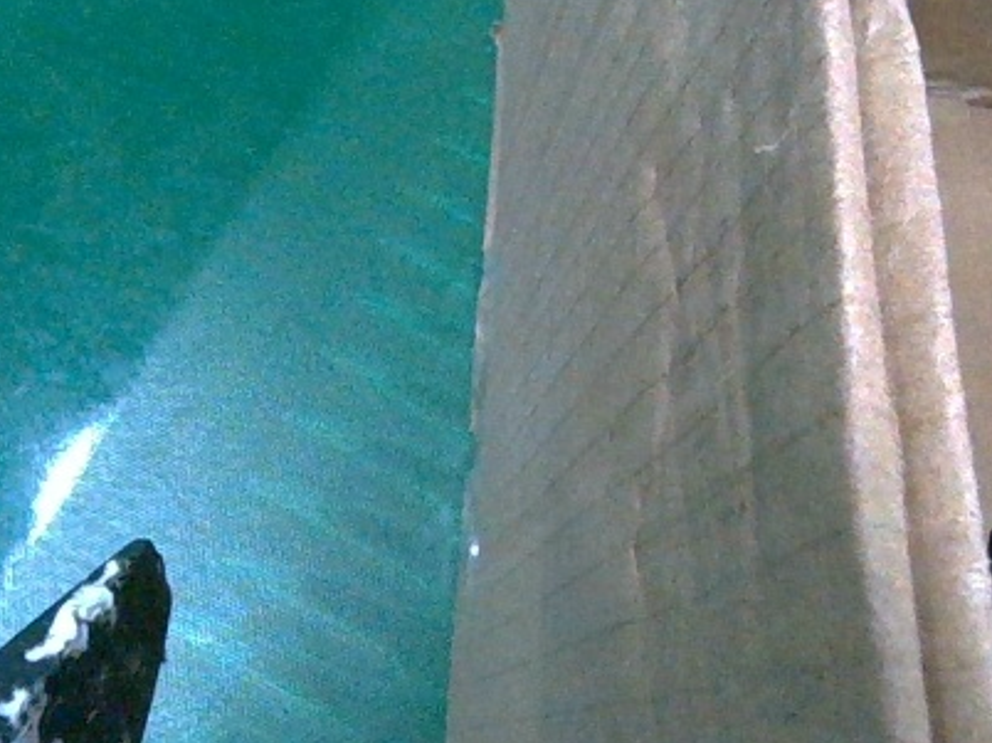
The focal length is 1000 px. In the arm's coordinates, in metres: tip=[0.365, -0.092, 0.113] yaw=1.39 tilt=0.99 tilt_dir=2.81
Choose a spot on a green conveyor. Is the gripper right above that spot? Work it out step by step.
Green conveyor: pixel (13, 104)
Where the gripper would land: (406, 719)
Gap right in the picture ≈ -0.117 m
Gap up in the picture ≈ 0.165 m
Picture right, in the arm's axes = (cos(yaw), sin(yaw)) = (cos(1.39), sin(1.39)) = (0.180, 0.984)
Picture up, in the arm's axes = (-sin(yaw), cos(yaw)) = (-0.984, 0.180)
Move = gap right × picture right + gap up × picture up = -0.117 × (0.180, 0.984) + 0.165 × (-0.984, 0.180) = (-0.183, -0.085) m
Goal = tip + move = (0.365, -0.092) + (-0.183, -0.085) = (0.182, -0.177) m
Distance to move = √((-0.183)² + (-0.085)²) = 0.202 m
Lined up (within 0.02 m)? 0.202 ≥ 0.02, so no
